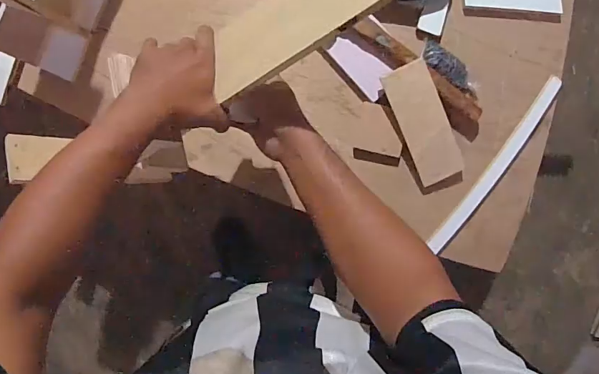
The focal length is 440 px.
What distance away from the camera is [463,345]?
13.07 inches

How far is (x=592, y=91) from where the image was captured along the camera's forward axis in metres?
1.307

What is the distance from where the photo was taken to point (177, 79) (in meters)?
0.451

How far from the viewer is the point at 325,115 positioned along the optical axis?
76.0 cm

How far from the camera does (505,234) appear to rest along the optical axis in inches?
31.37

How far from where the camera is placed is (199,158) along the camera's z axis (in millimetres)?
759

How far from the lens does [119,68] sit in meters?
0.473

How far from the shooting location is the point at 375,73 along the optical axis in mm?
716
